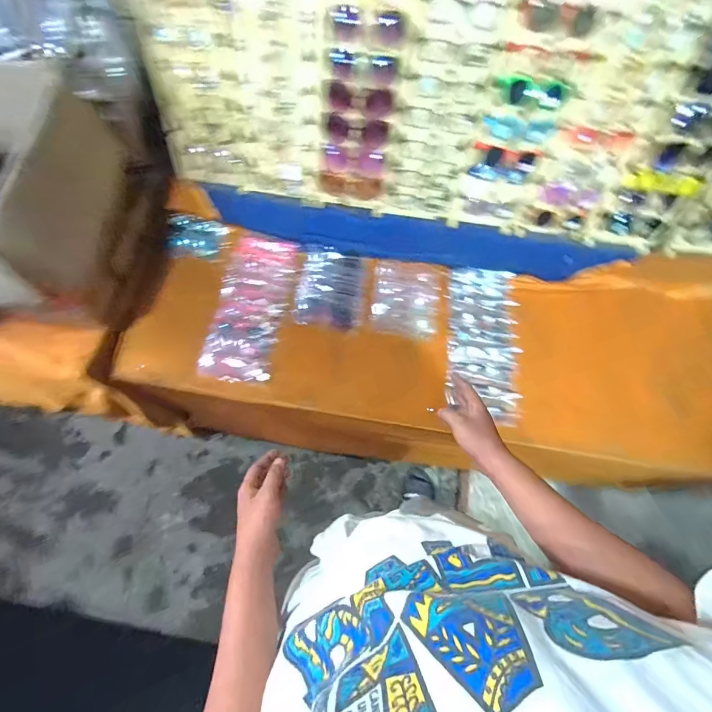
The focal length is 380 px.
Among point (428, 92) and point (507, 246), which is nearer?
point (428, 92)

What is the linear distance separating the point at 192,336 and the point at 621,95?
94.5cm

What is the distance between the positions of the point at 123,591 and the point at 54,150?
1340mm

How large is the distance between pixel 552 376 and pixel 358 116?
0.844 metres

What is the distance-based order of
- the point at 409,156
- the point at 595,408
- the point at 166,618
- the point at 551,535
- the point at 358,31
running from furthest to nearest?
the point at 166,618
the point at 595,408
the point at 409,156
the point at 358,31
the point at 551,535

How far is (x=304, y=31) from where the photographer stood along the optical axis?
703 mm

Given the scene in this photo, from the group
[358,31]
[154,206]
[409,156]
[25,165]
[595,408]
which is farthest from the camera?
[595,408]

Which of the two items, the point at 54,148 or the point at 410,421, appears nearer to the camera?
the point at 54,148

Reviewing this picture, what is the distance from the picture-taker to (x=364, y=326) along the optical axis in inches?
36.04

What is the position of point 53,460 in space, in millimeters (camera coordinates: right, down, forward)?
(-1102, 379, 1398)

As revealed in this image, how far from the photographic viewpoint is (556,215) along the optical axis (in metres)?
0.859

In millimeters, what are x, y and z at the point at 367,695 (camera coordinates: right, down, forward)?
(7, 206, 233)

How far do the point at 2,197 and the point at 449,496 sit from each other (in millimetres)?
1426

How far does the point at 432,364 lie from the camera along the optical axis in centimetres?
88.8

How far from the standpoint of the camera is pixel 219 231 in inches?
38.13

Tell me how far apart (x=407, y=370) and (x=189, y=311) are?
20.07 inches

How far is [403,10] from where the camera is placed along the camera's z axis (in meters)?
0.658

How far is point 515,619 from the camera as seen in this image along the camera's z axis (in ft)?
0.757

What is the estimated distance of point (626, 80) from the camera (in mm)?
664

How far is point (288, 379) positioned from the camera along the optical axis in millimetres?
891

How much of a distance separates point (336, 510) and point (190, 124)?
1205 millimetres

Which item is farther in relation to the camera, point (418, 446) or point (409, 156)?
point (418, 446)

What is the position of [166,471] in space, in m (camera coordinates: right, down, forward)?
(-0.693, 0.422, 1.402)
